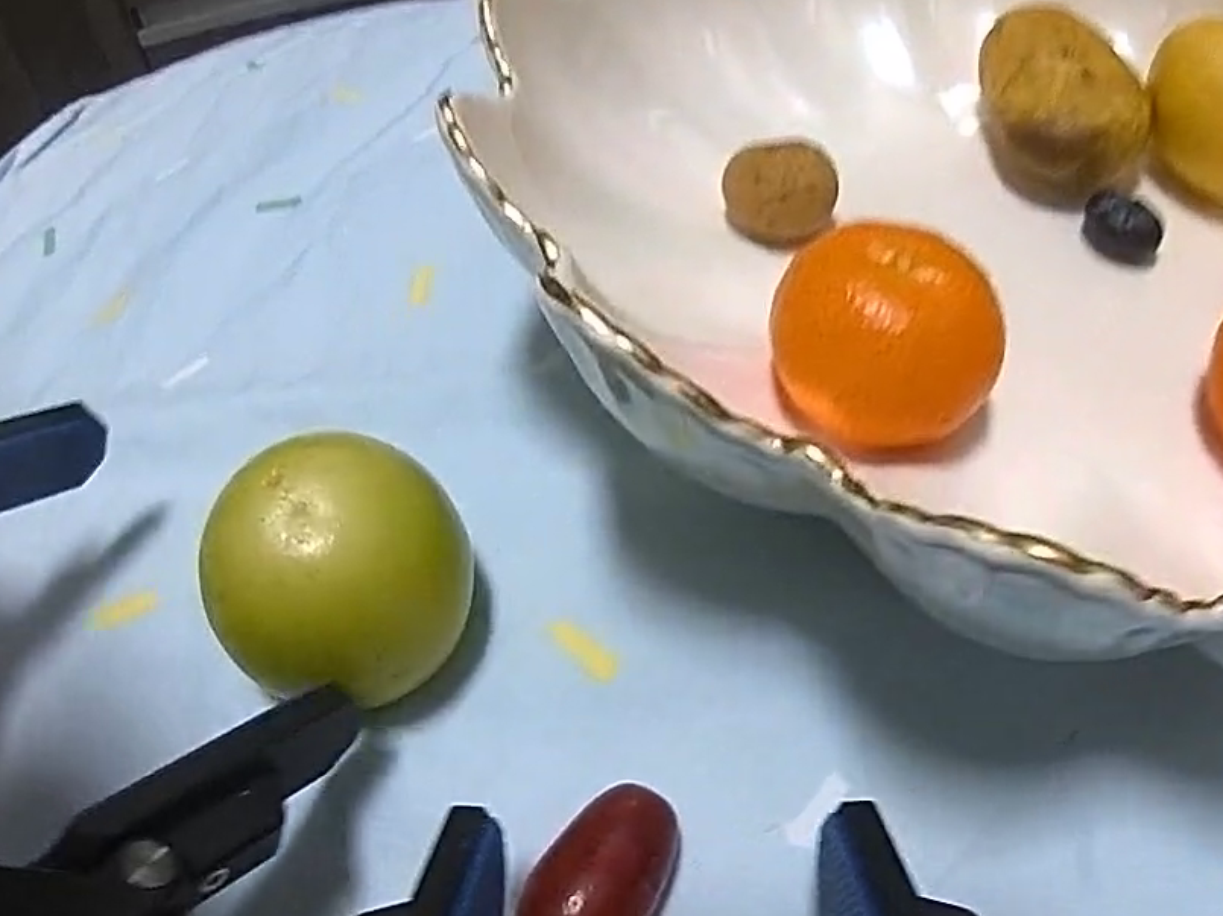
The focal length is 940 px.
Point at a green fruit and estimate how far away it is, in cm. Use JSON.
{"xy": [333, 547], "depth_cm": 13.7}
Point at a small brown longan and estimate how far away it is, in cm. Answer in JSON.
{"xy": [780, 184], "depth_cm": 19.8}
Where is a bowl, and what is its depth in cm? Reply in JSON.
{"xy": [737, 40], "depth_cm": 23.4}
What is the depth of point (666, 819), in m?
0.140
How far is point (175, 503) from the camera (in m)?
0.188
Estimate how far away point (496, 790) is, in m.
0.153
